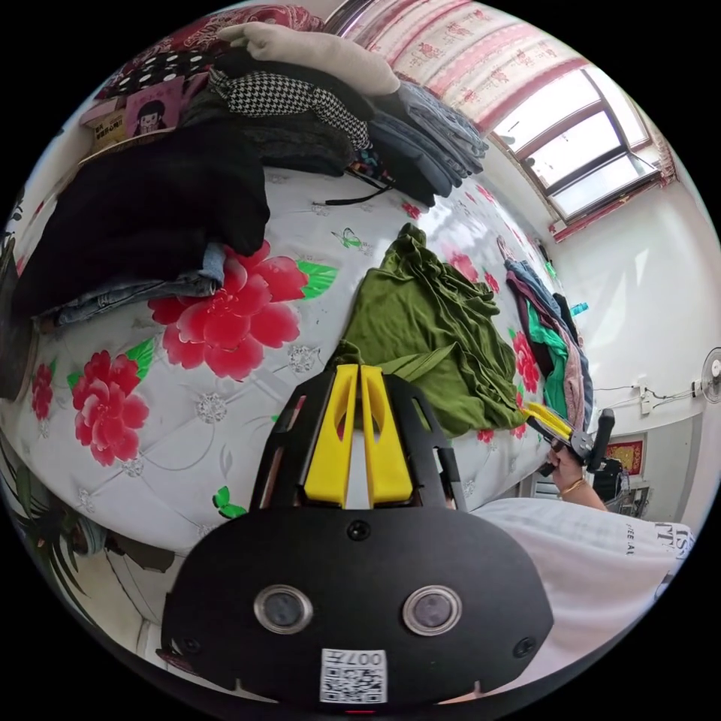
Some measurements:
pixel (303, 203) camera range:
30.1 cm
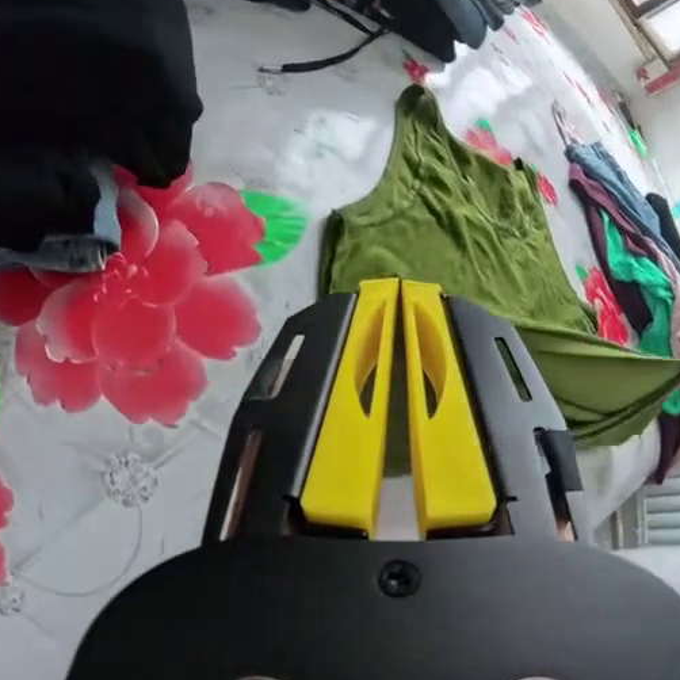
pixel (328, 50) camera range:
37.9 cm
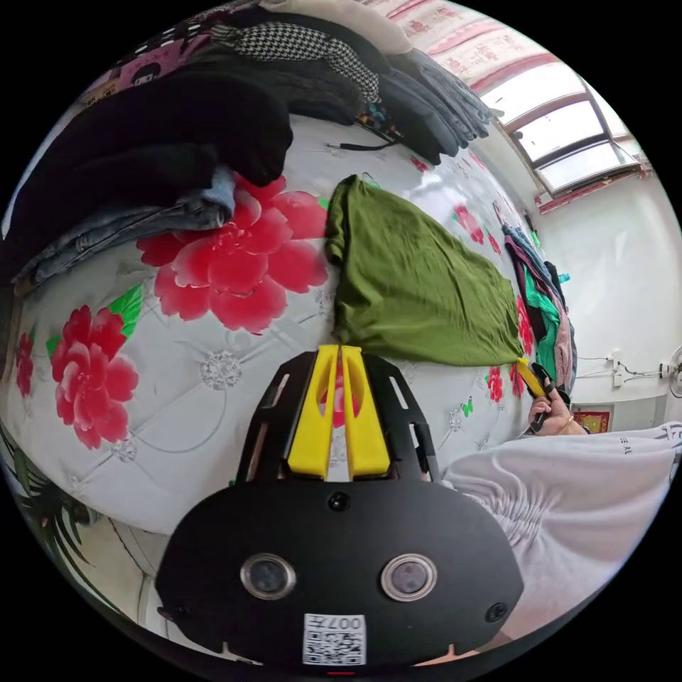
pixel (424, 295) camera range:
24.7 cm
